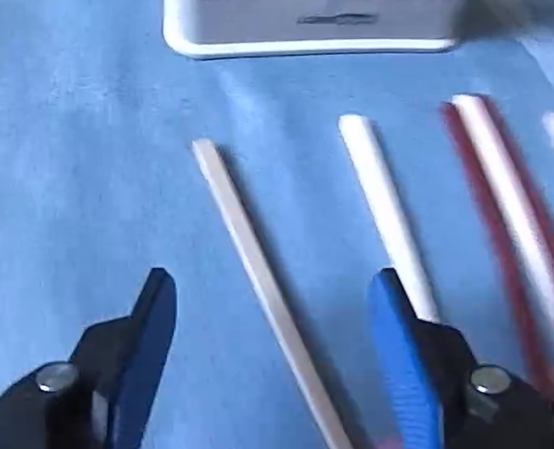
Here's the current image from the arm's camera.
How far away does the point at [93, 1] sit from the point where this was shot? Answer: 22.1 cm
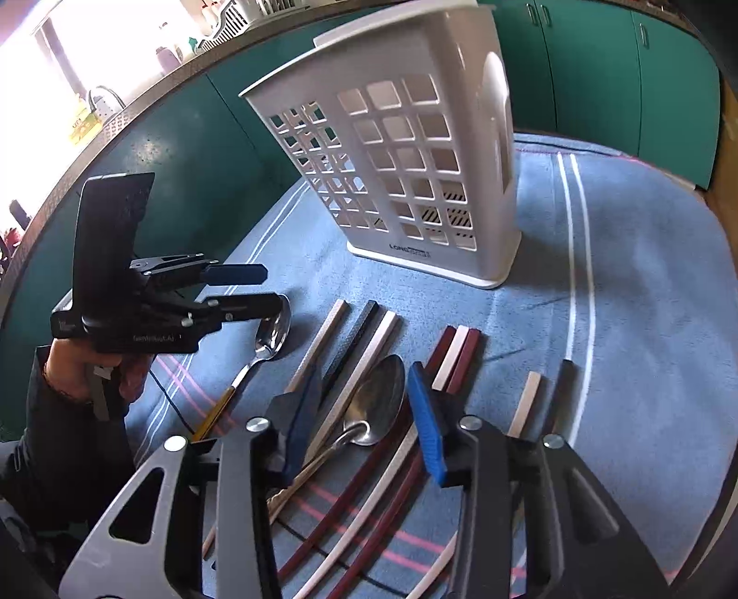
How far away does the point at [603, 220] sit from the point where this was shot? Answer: 14.9 cm
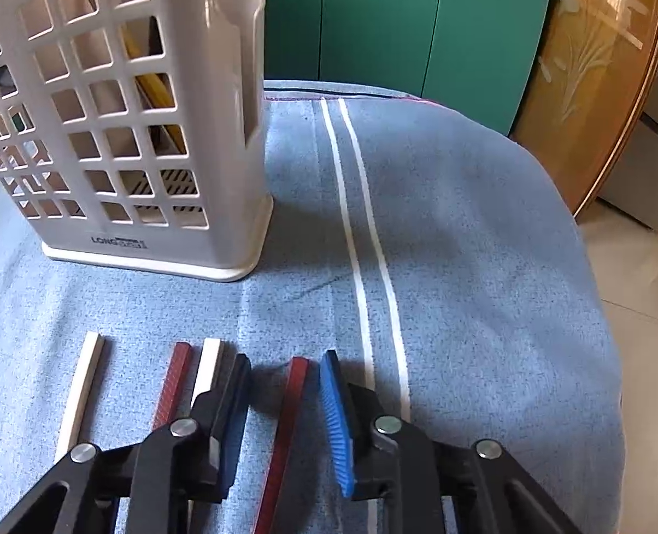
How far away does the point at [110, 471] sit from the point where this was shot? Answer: 5.5 cm
